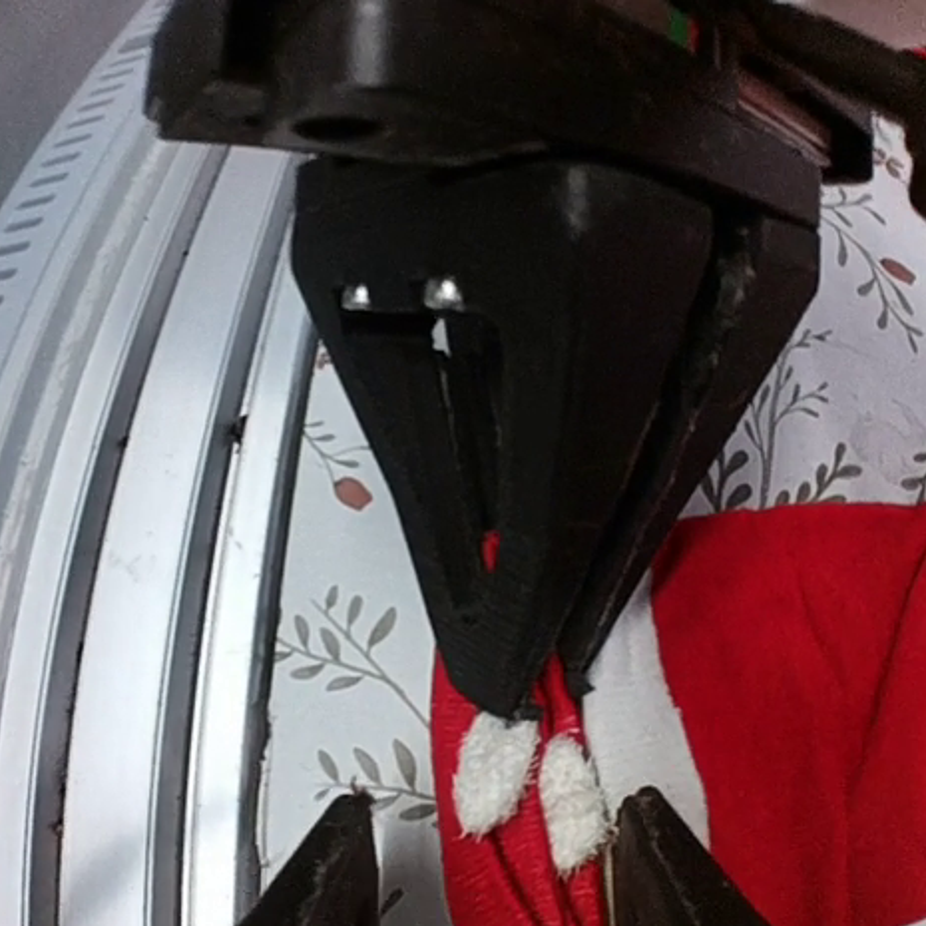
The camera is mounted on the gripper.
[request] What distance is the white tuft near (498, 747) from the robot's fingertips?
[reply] 0.012 m
